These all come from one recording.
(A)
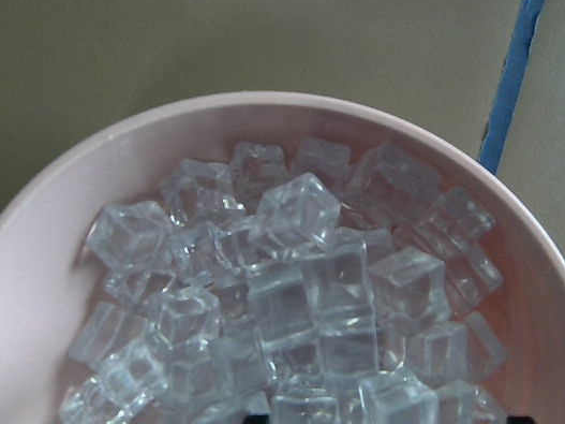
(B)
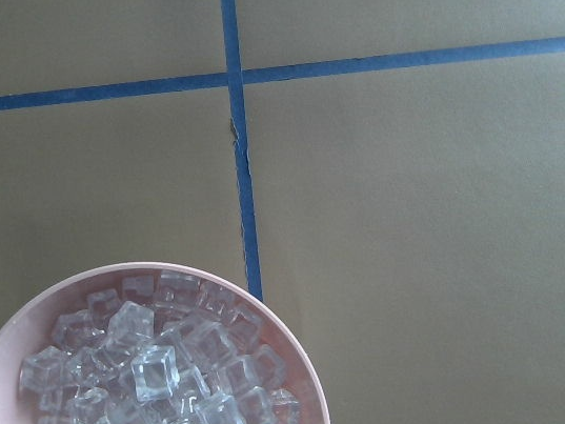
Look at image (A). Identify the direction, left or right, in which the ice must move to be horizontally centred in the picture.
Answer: left
